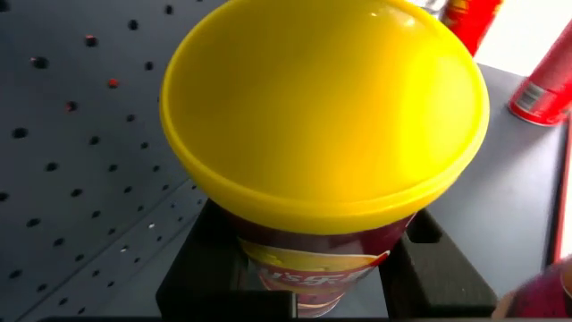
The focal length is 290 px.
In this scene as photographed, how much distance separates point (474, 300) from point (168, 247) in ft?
0.919

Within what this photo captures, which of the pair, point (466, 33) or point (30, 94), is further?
point (466, 33)

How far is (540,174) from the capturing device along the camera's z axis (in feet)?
1.071

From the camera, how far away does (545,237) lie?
27.4 cm

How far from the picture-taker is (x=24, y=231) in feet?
0.621

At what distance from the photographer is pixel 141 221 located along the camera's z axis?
0.859 feet

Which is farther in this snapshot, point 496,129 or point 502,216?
point 496,129

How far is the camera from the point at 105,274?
0.821ft

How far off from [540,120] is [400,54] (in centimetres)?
43.0

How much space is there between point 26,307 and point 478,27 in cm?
51.6

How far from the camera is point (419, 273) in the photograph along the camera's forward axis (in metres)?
0.071

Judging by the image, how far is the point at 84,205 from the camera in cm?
21.5

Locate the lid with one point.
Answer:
(322,107)

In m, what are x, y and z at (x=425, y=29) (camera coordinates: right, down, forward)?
(0.033, -0.032, 0.068)

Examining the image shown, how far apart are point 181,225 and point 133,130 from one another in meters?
0.121

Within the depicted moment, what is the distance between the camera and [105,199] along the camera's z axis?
227 millimetres

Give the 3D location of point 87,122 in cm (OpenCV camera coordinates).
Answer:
(-12.8, -2.7, 18.8)

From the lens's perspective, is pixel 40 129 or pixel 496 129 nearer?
pixel 40 129
